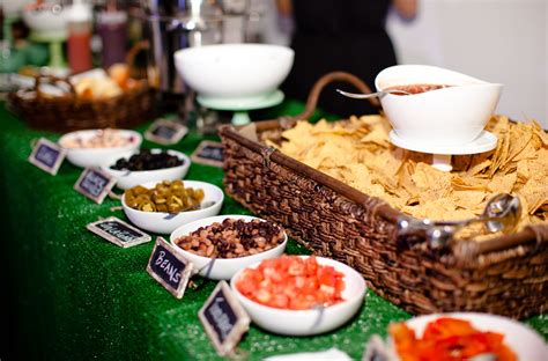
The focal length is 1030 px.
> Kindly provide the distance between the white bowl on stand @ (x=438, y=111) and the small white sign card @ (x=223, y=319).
Best guess: 414 millimeters.
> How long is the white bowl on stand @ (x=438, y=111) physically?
It measures roughly 179 millimeters.
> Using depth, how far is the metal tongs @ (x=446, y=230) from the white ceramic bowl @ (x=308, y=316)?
Roughly 183 millimeters.
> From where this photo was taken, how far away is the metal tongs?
The metal tongs sits about 1147 millimeters away.
